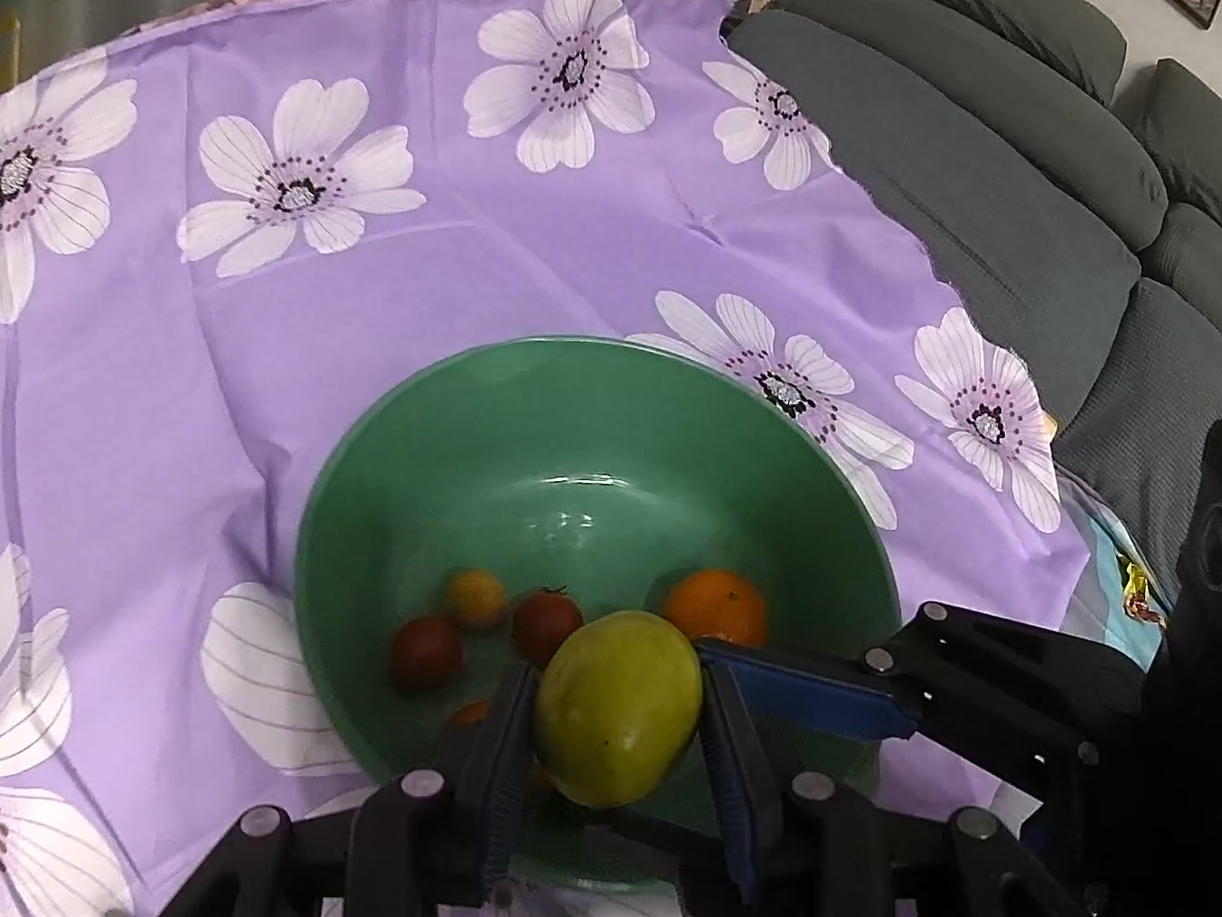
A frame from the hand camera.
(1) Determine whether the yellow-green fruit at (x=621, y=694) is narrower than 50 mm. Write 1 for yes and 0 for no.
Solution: 1
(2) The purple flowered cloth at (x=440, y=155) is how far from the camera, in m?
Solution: Looking through the camera, the purple flowered cloth at (x=440, y=155) is about 0.447 m away.
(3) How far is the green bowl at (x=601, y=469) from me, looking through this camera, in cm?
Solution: In camera coordinates, the green bowl at (x=601, y=469) has a depth of 26.2 cm.
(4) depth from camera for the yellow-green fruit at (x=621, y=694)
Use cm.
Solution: The yellow-green fruit at (x=621, y=694) sits 9.7 cm from the camera.
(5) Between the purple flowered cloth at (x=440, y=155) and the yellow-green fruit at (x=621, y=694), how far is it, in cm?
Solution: From the yellow-green fruit at (x=621, y=694) to the purple flowered cloth at (x=440, y=155) it is 58.1 cm.
